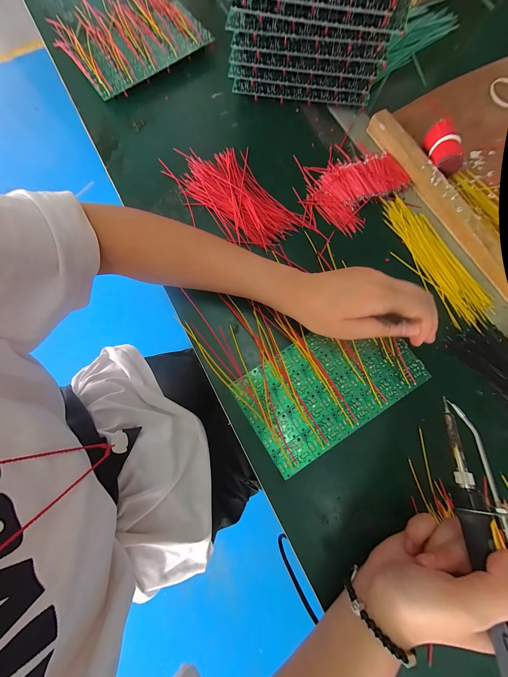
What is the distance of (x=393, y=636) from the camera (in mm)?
165

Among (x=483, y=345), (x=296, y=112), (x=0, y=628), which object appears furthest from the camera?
(x=296, y=112)

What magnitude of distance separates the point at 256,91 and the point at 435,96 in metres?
0.23

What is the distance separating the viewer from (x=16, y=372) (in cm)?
20.0

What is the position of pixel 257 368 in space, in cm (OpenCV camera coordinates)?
(0.3, 3.1, 24.1)

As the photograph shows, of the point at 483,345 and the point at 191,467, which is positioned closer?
the point at 483,345

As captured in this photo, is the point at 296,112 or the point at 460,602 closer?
the point at 460,602

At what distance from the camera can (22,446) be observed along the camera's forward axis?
17.9 centimetres

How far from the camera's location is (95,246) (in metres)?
0.21

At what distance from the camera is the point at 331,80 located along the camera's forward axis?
287 millimetres

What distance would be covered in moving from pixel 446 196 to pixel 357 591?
15.57 inches

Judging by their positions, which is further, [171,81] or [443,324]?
[171,81]

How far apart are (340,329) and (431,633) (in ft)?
0.71

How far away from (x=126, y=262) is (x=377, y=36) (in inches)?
13.55

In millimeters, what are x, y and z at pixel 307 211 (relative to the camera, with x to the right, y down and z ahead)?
(65, -154, 287)

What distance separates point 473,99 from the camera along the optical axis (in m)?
0.30

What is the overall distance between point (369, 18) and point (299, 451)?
42.1cm

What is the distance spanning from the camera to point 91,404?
1.067 ft

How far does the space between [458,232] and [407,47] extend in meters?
0.31

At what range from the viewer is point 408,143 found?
0.926 feet

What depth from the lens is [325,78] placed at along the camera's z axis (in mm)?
285

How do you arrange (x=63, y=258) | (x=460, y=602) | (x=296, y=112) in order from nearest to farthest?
(x=460, y=602) → (x=63, y=258) → (x=296, y=112)

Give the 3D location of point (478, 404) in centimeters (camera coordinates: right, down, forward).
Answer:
(23.1, 6.8, 24.3)
